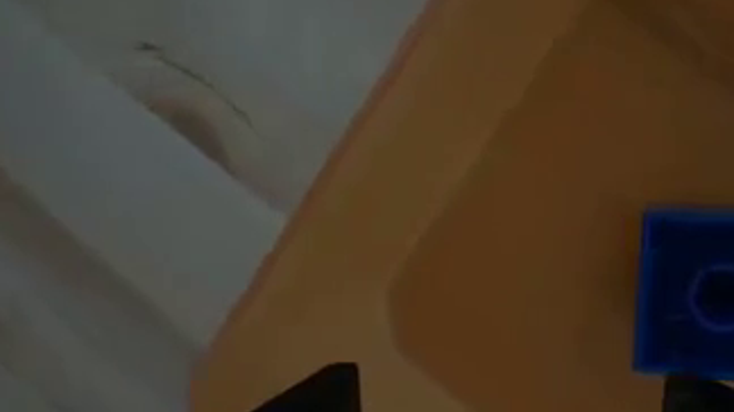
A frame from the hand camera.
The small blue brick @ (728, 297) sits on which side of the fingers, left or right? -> Right.
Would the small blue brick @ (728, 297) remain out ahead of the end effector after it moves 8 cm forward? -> No.
